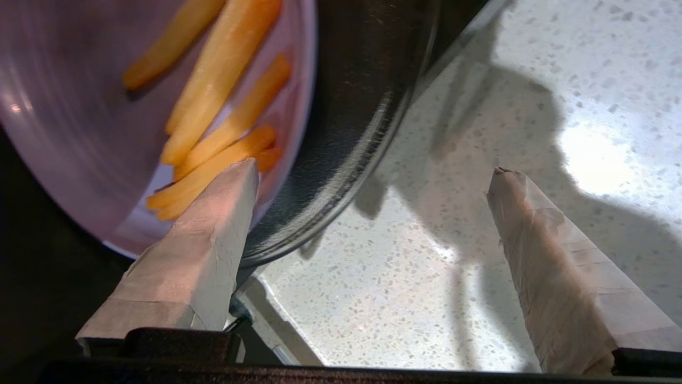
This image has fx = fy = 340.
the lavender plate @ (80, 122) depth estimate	19.1 centimeters
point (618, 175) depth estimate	15.8 centimeters
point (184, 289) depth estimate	7.1 centimeters
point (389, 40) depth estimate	11.4 centimeters
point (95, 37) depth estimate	17.5 centimeters
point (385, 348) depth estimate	23.6 centimeters
